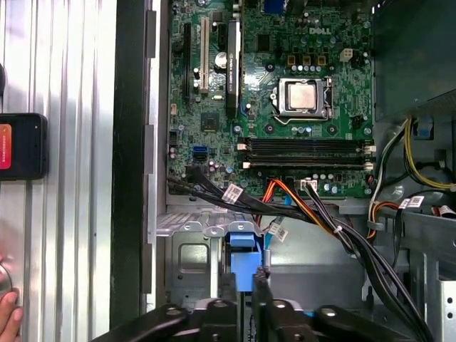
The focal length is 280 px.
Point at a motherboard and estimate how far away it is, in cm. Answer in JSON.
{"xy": [271, 75], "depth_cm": 33.7}
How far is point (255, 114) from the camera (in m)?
0.334
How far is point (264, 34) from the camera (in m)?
0.337
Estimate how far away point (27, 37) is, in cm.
35.1
